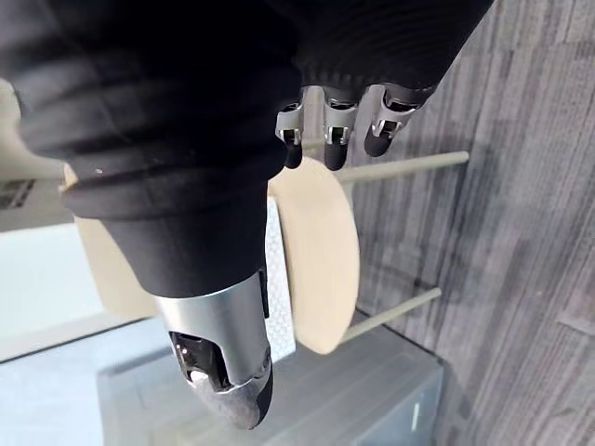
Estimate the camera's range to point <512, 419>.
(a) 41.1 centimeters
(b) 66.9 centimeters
(b) 66.9 centimeters
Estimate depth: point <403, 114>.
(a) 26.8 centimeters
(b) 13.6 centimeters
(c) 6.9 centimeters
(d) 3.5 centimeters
(b) 13.6 centimeters
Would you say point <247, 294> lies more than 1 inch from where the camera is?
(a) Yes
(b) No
(a) Yes
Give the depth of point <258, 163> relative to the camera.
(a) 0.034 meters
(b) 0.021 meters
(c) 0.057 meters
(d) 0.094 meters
(c) 0.057 meters
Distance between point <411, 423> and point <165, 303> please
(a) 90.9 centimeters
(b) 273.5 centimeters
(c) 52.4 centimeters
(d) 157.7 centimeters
(a) 90.9 centimeters
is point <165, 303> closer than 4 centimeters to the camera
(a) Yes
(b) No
(b) No
